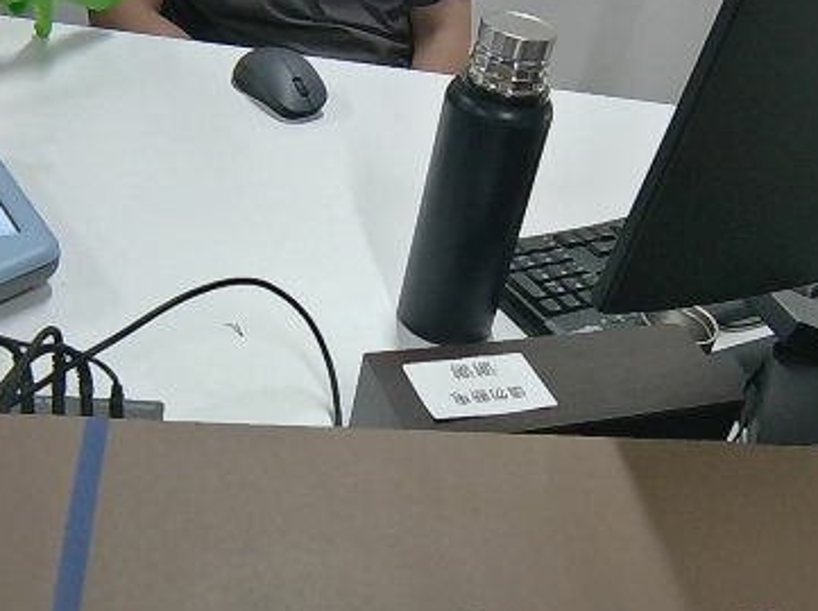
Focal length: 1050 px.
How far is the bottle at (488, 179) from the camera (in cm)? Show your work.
Physical size: about 6.8 cm
Opposite edges: (428, 165), (529, 190)
Size in pixels = sqrt((529 - 428)^2 + (190 - 165)^2) = 104 px
Depth = focal length * physical size / size in pixels = 1050 * 6.8 / 104 = 68.7 cm
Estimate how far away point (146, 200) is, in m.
0.810
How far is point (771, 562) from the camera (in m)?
0.484
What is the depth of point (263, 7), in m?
1.272
